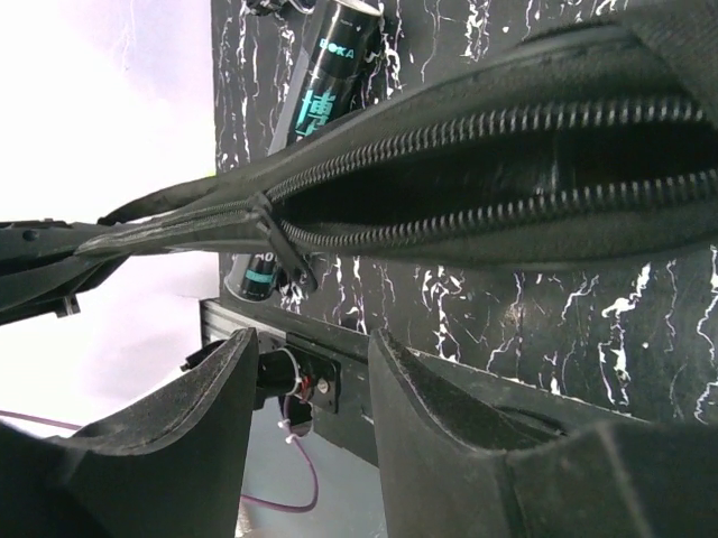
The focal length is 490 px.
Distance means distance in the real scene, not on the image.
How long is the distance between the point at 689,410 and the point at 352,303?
336mm

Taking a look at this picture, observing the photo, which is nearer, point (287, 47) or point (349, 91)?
point (349, 91)

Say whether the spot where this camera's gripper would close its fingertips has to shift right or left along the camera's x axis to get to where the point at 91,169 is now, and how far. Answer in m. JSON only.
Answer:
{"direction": "left", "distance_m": 0.423}

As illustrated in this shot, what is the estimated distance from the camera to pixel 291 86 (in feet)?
1.734

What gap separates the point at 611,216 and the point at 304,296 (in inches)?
23.02

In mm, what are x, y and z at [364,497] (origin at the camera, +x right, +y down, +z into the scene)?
(5, 279, 590)

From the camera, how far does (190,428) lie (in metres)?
0.070

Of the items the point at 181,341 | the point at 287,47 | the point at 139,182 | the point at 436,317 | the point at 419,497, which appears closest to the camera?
the point at 419,497

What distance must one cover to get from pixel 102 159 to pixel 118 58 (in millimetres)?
167

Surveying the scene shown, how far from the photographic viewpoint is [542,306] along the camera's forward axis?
0.398 metres

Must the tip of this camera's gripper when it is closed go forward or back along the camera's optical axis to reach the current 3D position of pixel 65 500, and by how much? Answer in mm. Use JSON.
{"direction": "back", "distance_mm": 109}

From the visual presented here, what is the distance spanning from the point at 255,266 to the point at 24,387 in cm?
44.3

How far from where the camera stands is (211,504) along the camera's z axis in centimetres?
7.9

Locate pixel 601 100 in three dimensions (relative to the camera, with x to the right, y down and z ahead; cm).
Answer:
(3.5, -2.5, 7.4)

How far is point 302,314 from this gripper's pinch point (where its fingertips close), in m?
0.520

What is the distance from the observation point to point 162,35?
0.805m

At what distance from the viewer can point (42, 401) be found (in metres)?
0.738

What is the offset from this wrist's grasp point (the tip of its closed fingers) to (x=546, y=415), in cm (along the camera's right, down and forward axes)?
(16.7, 9.8, 25.9)

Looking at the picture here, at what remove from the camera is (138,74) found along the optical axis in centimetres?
78.6

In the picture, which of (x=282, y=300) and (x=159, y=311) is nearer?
(x=282, y=300)

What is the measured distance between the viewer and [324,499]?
2.160 ft

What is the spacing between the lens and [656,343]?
0.337 meters

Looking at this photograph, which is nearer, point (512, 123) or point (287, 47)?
point (512, 123)

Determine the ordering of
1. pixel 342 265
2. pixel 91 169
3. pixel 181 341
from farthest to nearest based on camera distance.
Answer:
pixel 181 341
pixel 91 169
pixel 342 265

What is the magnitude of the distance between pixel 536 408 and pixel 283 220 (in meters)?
0.357

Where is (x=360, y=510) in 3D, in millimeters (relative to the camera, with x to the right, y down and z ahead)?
(1, 300, 598)

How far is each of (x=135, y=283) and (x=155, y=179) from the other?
0.607ft
